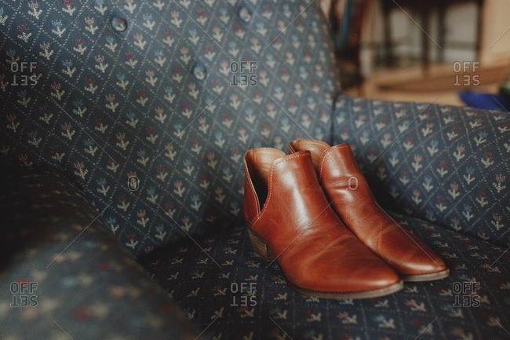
Prompt: Any idea how wide the brown leather ankle boot near column 307, row 231 is? A rough figure will do. Don't use digits.
Response: eleven centimetres

Prompt: Tell me the distance from the camera to the boot heel near column 260, row 246. A rough figure will do. Don't use digits.
Response: eighty-two centimetres

Prompt: Tell me how long the brown leather ankle boot near column 307, row 231 is, end to end. A rough figure will do. Don't use digits.
Response: twenty-five centimetres

